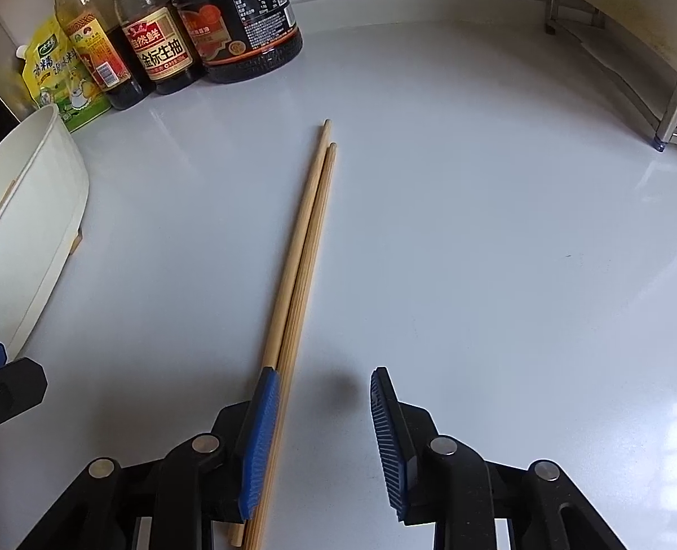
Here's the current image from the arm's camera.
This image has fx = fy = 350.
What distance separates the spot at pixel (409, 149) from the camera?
approximately 194 millimeters

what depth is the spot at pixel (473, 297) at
approximately 143 millimeters

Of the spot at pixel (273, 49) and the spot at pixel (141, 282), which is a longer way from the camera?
the spot at pixel (273, 49)

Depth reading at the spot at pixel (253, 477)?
approximately 71 millimeters

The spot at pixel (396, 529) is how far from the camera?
approximately 102 millimeters

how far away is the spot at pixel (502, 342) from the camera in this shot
approximately 131 millimeters

